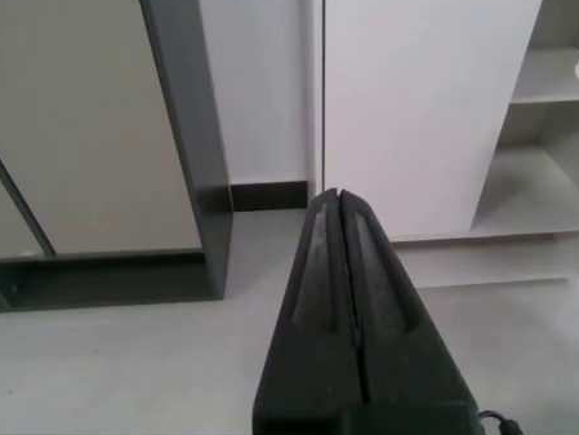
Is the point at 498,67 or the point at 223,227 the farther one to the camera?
the point at 223,227

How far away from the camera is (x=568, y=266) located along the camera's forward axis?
2.640 ft

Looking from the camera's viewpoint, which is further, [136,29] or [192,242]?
[192,242]

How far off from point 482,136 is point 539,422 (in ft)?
1.47

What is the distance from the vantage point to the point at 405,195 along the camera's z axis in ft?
2.20

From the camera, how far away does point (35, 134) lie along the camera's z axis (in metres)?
0.59

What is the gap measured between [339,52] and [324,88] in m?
0.05

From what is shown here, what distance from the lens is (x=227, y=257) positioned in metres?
0.91

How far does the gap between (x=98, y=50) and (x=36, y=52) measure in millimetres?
75

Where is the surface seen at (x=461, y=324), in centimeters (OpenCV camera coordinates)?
(31.6, 19.7, 75.9)

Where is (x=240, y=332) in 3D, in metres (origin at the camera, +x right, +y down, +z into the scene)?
(-0.089, 0.211, 0.774)

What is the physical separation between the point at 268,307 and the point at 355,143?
37.2 cm

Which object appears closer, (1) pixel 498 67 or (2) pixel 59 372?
(1) pixel 498 67

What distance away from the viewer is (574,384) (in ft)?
2.18

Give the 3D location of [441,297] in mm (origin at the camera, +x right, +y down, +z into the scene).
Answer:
(298, 156, 809)

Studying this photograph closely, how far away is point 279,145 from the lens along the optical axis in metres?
0.94

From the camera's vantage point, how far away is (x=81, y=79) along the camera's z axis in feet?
1.78

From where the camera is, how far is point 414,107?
577 millimetres

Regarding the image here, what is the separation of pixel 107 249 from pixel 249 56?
44.2 cm

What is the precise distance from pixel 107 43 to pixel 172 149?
154mm

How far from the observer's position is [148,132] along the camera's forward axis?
1.934 feet
